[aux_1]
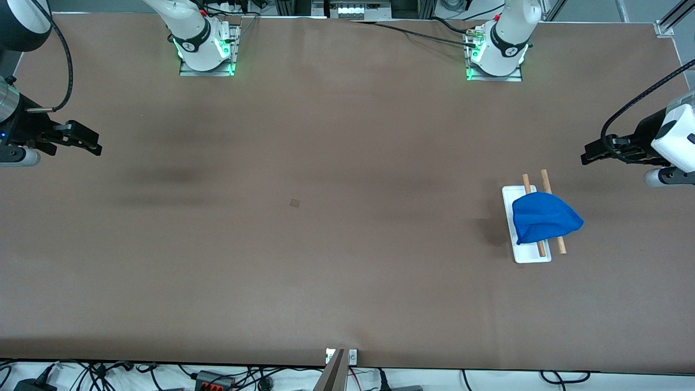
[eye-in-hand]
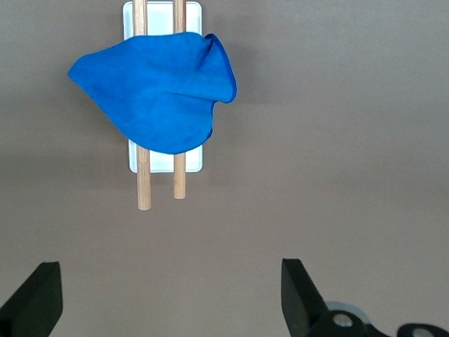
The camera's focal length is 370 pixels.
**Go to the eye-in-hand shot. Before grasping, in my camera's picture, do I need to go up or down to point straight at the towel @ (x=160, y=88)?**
up

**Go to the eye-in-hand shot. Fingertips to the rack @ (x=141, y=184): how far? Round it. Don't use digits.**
twenty-six centimetres

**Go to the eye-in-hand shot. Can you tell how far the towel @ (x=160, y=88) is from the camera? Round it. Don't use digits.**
thirty-seven centimetres

